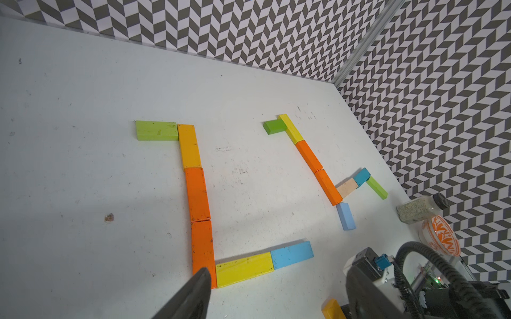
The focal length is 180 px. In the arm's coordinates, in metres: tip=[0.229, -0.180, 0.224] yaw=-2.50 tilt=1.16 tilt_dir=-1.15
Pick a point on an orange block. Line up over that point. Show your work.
Orange block: at (203, 255)
Going straight down, the gripper lands at: (203, 294)
Offset right in the picture: about -0.011 m
Offset up in the picture: about 0.043 m
Picture right, in the arm's axes = (cos(yaw), sin(yaw)) = (cos(-2.50), sin(-2.50)) = (-0.801, -0.598)
Picture up, in the arm's axes = (-sin(yaw), cos(yaw)) = (0.598, -0.801)
Move = offset right * picture right + offset up * picture up = -0.011 * (-0.801, -0.598) + 0.043 * (0.598, -0.801) = (0.035, -0.028) m
Goal = tip + move = (0.229, -0.180) + (0.035, -0.028) = (0.264, -0.208) m
Length of the move = sqrt(0.035^2 + (-0.028)^2) = 0.045 m
Lined up before the move (within 0.02 m)? 0.045 >= 0.02, so no
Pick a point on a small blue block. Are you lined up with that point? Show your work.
Small blue block: at (343, 207)
Going straight down, the gripper lands at: (203, 294)
Offset right in the picture: about 0.292 m
Offset up in the picture: about 0.171 m
Picture right, in the arm's axes = (cos(yaw), sin(yaw)) = (cos(-2.50), sin(-2.50)) = (-0.801, -0.598)
Picture up, in the arm's axes = (-sin(yaw), cos(yaw)) = (0.598, -0.801)
Move = offset right * picture right + offset up * picture up = 0.292 * (-0.801, -0.598) + 0.171 * (0.598, -0.801) = (-0.132, -0.312) m
Goal = tip + move = (0.229, -0.180) + (-0.132, -0.312) = (0.097, -0.492) m
Length of the move = sqrt((-0.132)^2 + (-0.312)^2) = 0.339 m
Lined up (within 0.02 m)? 0.339 >= 0.02, so no
